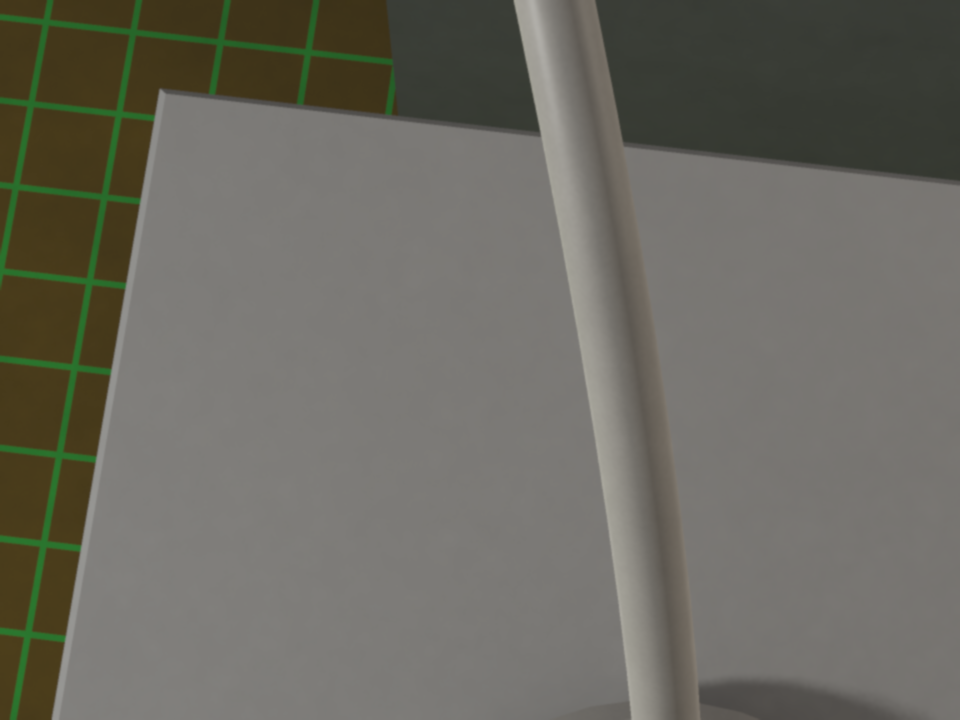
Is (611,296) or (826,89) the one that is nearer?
(611,296)

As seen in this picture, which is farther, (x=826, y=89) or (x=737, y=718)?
(x=826, y=89)

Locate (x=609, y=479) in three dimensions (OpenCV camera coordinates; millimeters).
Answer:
(20, 18, 485)

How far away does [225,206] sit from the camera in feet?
2.54

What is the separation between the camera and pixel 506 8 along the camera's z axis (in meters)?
1.45

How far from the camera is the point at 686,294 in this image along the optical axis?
2.515 feet

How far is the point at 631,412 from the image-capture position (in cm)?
47.5

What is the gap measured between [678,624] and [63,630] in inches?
43.92

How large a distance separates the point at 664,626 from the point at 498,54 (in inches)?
39.82

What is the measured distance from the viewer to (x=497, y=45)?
1488mm

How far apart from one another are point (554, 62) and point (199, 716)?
318 millimetres

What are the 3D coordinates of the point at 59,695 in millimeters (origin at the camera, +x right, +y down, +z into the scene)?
(-98, 78, 740)

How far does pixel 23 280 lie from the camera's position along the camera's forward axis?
1647 millimetres

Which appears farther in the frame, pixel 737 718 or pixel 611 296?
pixel 737 718

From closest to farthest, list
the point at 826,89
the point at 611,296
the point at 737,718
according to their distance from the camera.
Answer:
the point at 611,296 → the point at 737,718 → the point at 826,89

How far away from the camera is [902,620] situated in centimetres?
74.2

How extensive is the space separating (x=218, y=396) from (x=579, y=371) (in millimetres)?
86

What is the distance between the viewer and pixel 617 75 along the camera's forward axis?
4.935 feet

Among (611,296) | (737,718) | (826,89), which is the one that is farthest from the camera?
(826,89)

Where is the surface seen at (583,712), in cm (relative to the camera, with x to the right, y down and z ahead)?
(2.3, 8.0, 72.2)

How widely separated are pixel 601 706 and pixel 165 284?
0.15 m

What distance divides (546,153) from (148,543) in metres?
0.31

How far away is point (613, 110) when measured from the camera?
18.10 inches
